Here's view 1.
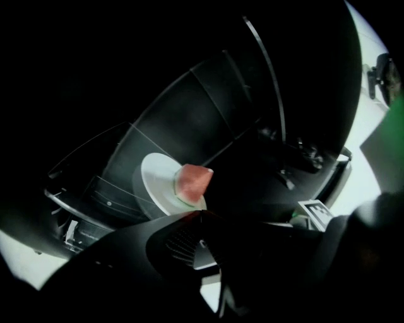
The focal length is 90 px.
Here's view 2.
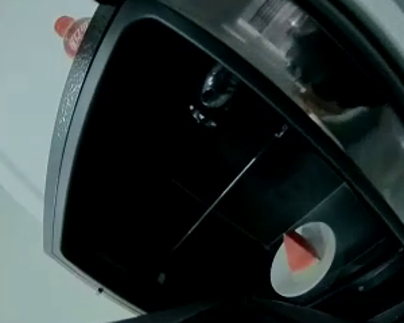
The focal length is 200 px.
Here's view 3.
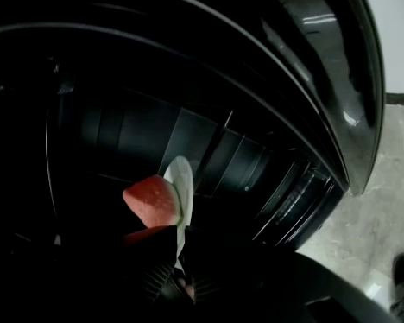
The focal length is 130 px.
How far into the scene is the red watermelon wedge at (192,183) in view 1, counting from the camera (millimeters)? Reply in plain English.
The camera is separated from the red watermelon wedge at (192,183) in view 1 by 156 mm.
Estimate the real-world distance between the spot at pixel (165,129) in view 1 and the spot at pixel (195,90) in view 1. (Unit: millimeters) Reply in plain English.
In the real scene, the spot at pixel (165,129) in view 1 and the spot at pixel (195,90) in view 1 are separated by 146 mm, point to point.
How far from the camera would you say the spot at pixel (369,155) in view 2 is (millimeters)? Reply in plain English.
The scene depth at the spot at pixel (369,155) in view 2 is 82 mm.
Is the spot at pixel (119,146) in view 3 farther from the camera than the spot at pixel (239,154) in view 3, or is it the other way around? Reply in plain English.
Of the spot at pixel (119,146) in view 3 and the spot at pixel (239,154) in view 3, the more remote from the camera is the spot at pixel (239,154) in view 3.
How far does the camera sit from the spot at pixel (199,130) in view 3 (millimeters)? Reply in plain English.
The spot at pixel (199,130) in view 3 sits 402 mm from the camera.
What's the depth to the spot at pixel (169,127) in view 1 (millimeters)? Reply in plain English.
The spot at pixel (169,127) in view 1 is at a depth of 274 mm.
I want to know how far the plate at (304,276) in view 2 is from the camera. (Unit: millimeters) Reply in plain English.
The z-distance from the camera to the plate at (304,276) in view 2 is 275 mm.
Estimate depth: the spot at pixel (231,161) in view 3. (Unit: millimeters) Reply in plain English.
In camera coordinates, the spot at pixel (231,161) in view 3 has a depth of 502 mm.
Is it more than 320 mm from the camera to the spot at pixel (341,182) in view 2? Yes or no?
yes
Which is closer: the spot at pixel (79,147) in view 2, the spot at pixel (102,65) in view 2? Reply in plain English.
Between the spot at pixel (79,147) in view 2 and the spot at pixel (102,65) in view 2, the one more in the foreground is the spot at pixel (102,65) in view 2.
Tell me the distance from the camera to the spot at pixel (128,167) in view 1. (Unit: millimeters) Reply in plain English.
From where the picture was taken, the spot at pixel (128,167) in view 1 is about 290 mm away.
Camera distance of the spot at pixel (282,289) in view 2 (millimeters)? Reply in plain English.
In camera coordinates, the spot at pixel (282,289) in view 2 has a depth of 298 mm.
